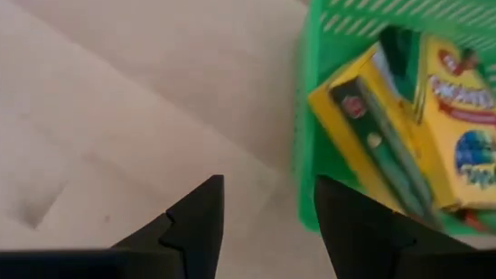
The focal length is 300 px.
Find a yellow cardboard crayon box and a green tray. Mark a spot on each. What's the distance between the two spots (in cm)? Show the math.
Yellow cardboard crayon box: pixel (410, 114), depth ≈ 13.8 cm
Green tray: pixel (476, 12), depth ≈ 14.3 cm
Offset in the image plane ≈ 6.2 cm
Depth offset = 14.3 − 13.8 = 0.5 cm
Straight-line distance = √(offset in the image plane² + depth offset²) = √(6.2² + 0.5²) = 6.2 cm
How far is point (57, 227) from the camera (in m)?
0.16
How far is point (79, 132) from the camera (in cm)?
15.8
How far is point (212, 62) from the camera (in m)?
0.17
